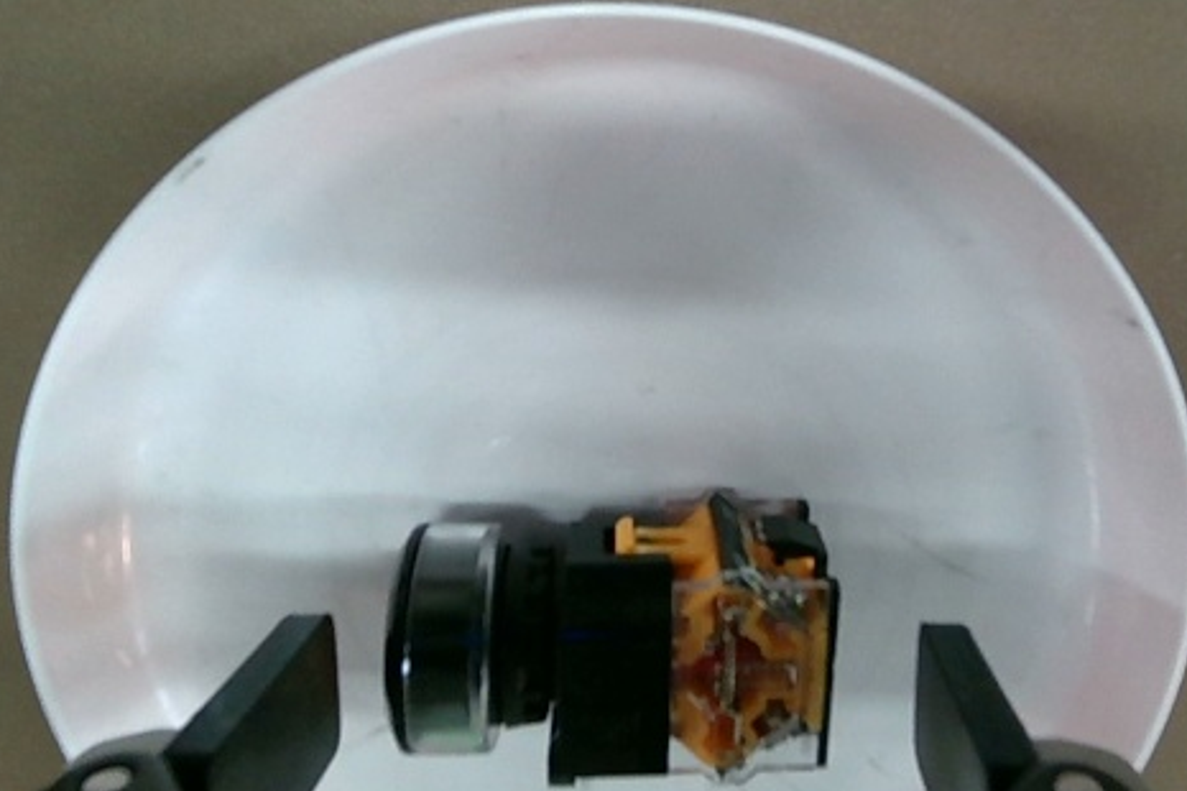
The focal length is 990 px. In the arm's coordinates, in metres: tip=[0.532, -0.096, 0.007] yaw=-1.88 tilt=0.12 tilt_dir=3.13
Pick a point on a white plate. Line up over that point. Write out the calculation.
White plate: pixel (616, 42)
Spot straight below the gripper: (635, 646)
Gap right in the picture ≈ -0.001 m
Gap up in the picture ≈ 0.097 m
Picture right, in the arm's axes = (cos(yaw), sin(yaw)) = (cos(-1.88), sin(-1.88)) = (-0.304, -0.953)
Picture up, in the arm's axes = (-sin(yaw), cos(yaw)) = (0.953, -0.304)
Move = gap right · picture right + gap up · picture up = -0.001 · (-0.304, -0.953) + 0.097 · (0.953, -0.304) = (0.093, -0.029) m
Target = tip + move = (0.532, -0.096) + (0.093, -0.029) = (0.625, -0.125) m
Length of the move = √(0.093² + (-0.029)²) = 0.097 m
Lined up already (within 0.02 m)? 0.097 ≥ 0.02, so no
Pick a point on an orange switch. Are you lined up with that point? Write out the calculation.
Orange switch: pixel (616, 664)
Spot straight below the gripper: (635, 646)
Gap right in the picture ≈ -0.003 m
Gap up in the picture ≈ 0.009 m
Picture right, in the arm's axes = (cos(yaw), sin(yaw)) = (cos(-1.88), sin(-1.88)) = (-0.304, -0.953)
Picture up, in the arm's axes = (-sin(yaw), cos(yaw)) = (0.953, -0.304)
Move = gap right · picture right + gap up · picture up = -0.003 · (-0.304, -0.953) + 0.009 · (0.953, -0.304) = (0.009, 0.000) m
Target = tip + move = (0.532, -0.096) + (0.009, 0.000) = (0.541, -0.096) m
Length of the move = √(0.009² + 0.000²) = 0.009 m
Lined up (within 0.02 m)? 0.009 < 0.02, so yes
